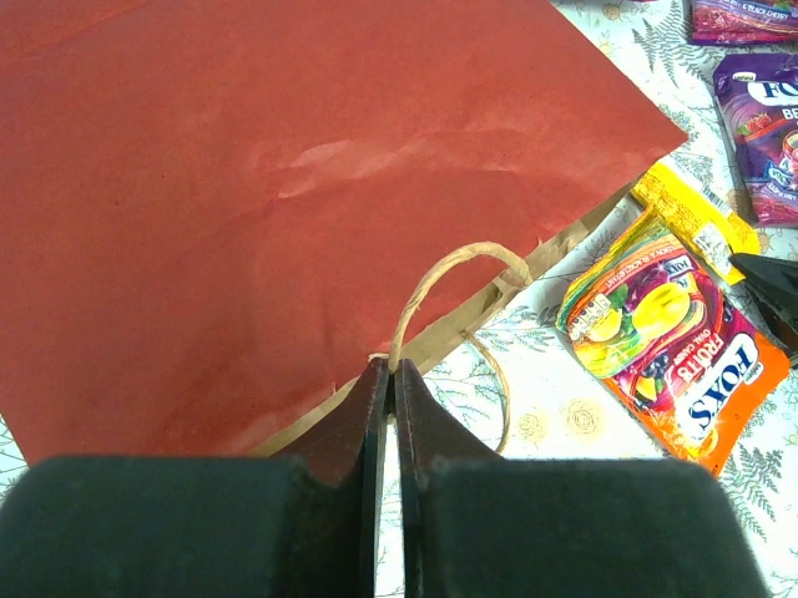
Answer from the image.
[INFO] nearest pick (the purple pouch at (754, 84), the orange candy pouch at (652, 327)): The orange candy pouch
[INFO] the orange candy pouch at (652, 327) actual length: 17.0 cm
